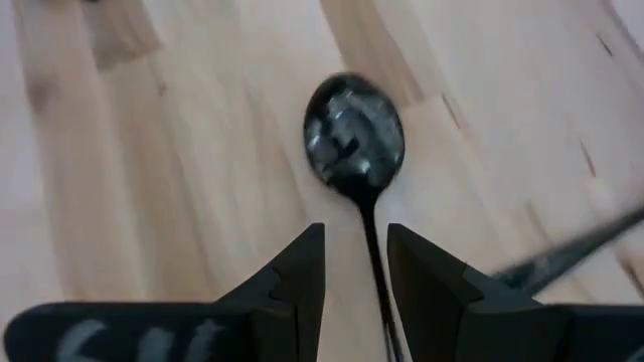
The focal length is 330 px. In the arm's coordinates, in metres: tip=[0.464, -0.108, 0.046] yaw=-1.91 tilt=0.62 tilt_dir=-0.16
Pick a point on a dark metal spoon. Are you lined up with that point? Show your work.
Dark metal spoon: pixel (356, 151)
Spot straight below the gripper: (360, 245)
Error right in the picture ≈ 0.000 m
Error up in the picture ≈ 0.037 m
Picture right, in the arm's axes = (cos(yaw), sin(yaw)) = (cos(-1.91), sin(-1.91)) = (-0.333, -0.943)
Picture up, in the arm's axes = (-sin(yaw), cos(yaw)) = (0.943, -0.333)
Move = error right × picture right + error up × picture up = 0.000 × (-0.333, -0.943) + 0.037 × (0.943, -0.333) = (0.035, -0.012) m
New position = tip + move = (0.464, -0.108) + (0.035, -0.012) = (0.499, -0.120) m
Length of the move = √(0.035² + (-0.012)²) = 0.037 m
Lined up (within 0.02 m)? 0.037 ≥ 0.02, so no
